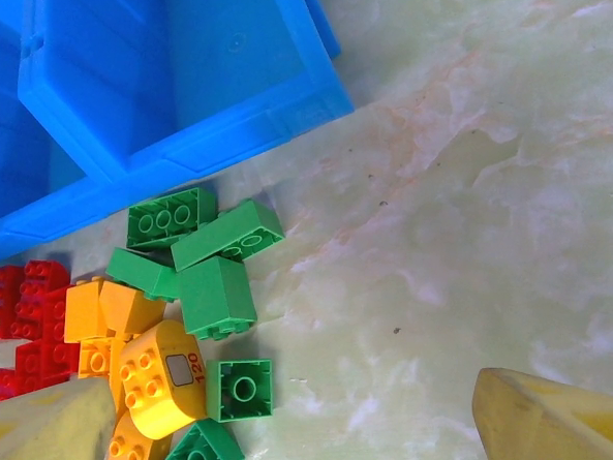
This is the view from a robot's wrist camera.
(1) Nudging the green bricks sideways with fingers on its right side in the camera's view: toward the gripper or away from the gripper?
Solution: away from the gripper
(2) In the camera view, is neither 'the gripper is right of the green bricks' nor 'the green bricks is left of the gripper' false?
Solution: yes
